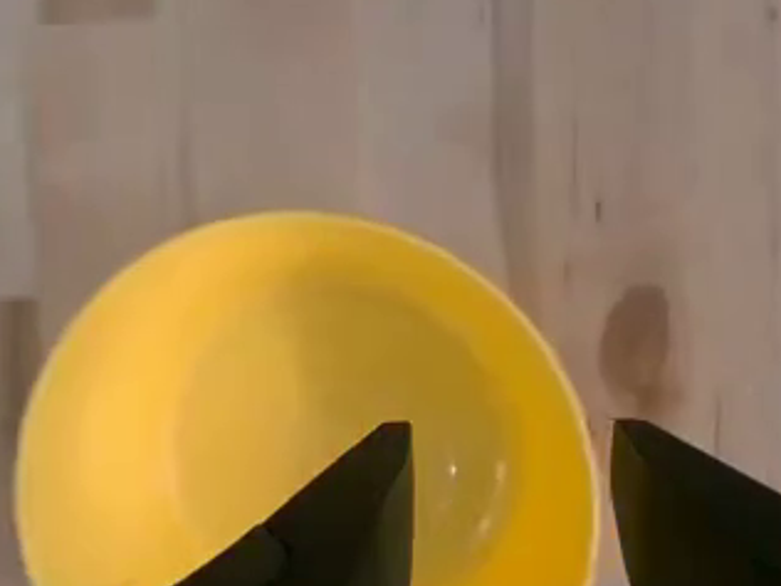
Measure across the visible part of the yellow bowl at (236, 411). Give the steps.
Real size ≈ 12.0 cm
Edge pixels: (51, 355), (593, 571)
Size in pixels = √((593 − 51)² + (571 − 355)²) = 583 px
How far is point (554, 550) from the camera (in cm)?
17.9
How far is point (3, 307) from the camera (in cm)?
21.8
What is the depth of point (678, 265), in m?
0.203
